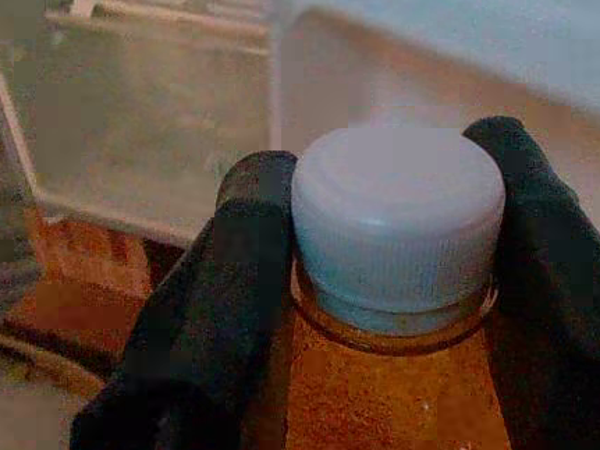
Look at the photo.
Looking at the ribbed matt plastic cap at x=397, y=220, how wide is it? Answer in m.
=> 0.026 metres
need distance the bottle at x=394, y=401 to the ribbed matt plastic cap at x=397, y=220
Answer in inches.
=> 1.2 inches
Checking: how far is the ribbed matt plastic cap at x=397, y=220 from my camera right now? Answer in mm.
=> 67 millimetres
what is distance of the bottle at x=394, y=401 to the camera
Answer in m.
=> 0.081 metres
